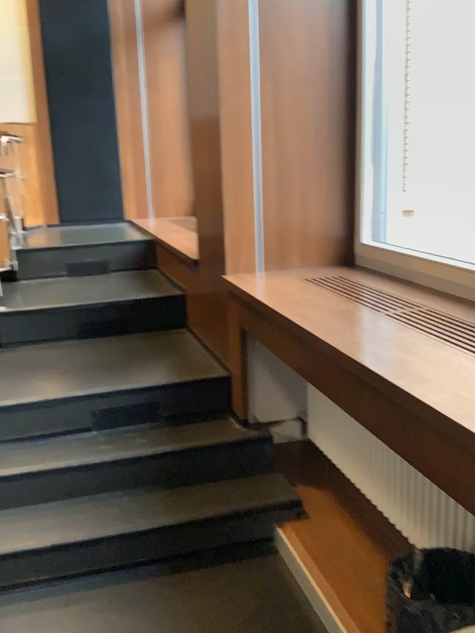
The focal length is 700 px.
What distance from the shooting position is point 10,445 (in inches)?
116

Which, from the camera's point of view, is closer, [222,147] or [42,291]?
[222,147]

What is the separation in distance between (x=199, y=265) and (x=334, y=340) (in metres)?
1.96

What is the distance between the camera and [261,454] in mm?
3034

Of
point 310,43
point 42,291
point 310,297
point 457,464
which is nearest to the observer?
point 457,464

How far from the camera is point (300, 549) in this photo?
2.58 m

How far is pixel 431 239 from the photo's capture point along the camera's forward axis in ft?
10.8

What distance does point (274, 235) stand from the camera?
10.3 feet

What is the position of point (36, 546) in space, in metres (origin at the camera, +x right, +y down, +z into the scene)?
(-0.72, 0.82, 2.49)

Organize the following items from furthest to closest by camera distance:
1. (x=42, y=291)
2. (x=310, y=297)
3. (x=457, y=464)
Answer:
(x=42, y=291)
(x=310, y=297)
(x=457, y=464)

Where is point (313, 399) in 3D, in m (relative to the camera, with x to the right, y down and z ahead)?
(0.36, 0.39, 3.29)

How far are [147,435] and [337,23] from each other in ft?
6.47

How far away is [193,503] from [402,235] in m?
1.55

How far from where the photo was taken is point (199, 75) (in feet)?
11.6

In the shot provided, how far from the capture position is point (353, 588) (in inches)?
90.5

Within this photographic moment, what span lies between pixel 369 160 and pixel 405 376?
1677 millimetres

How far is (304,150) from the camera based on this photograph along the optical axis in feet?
10.1

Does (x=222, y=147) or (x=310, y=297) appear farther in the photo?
(x=222, y=147)

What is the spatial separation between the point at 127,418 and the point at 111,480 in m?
0.36

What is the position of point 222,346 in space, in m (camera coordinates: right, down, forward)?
(-0.07, 0.15, 3.43)

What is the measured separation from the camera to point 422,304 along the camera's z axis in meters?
2.43

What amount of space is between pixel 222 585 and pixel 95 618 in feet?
1.50

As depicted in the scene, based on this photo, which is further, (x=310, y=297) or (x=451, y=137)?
(x=451, y=137)
